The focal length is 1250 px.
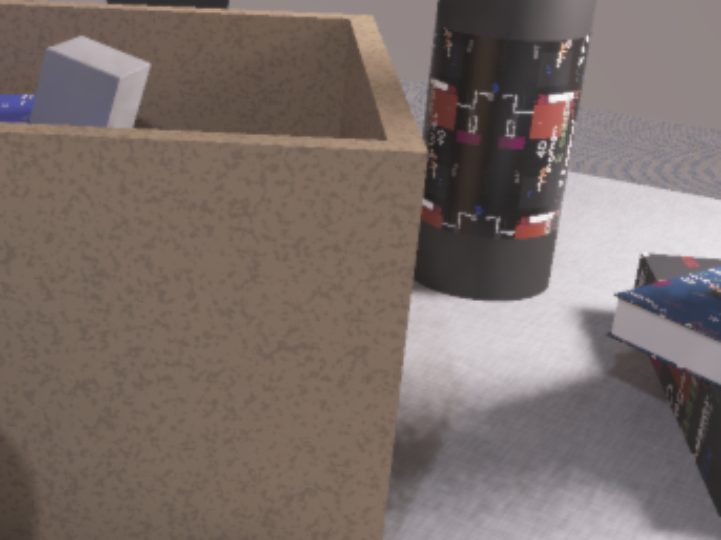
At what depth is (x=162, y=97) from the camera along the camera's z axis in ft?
2.187

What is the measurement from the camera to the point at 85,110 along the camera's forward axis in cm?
57.2

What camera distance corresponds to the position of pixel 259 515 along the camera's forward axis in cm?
47.8

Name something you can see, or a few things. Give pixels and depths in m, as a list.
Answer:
- cube (89, 87): 0.568 m

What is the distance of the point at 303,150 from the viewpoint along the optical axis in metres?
0.427

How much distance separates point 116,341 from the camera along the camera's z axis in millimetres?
448

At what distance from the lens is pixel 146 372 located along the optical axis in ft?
1.487

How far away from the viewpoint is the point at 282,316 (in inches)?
17.66
